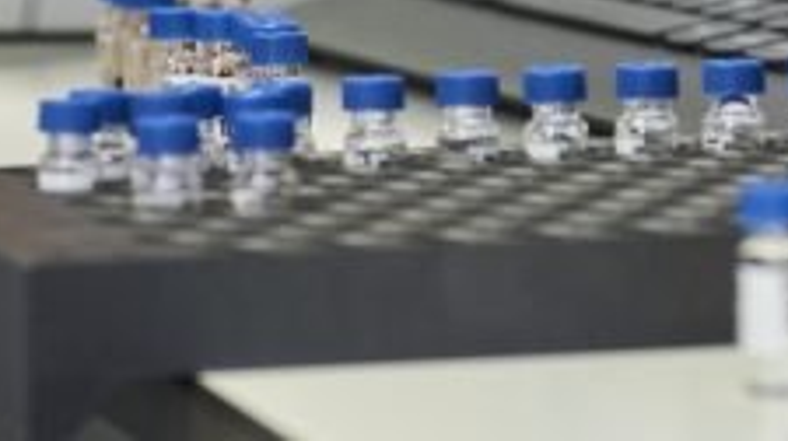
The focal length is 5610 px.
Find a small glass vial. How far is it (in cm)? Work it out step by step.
Pixel: (775, 281)
Endpoints: (775, 180), (775, 393)
Size in pixels = 393 - 180 = 213 px
Real size ≈ 3.3 cm
Depth = focal length × real size / size in pixels = 5610 × 3.3 / 213 = 86.9 cm
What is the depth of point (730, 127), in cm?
97.0
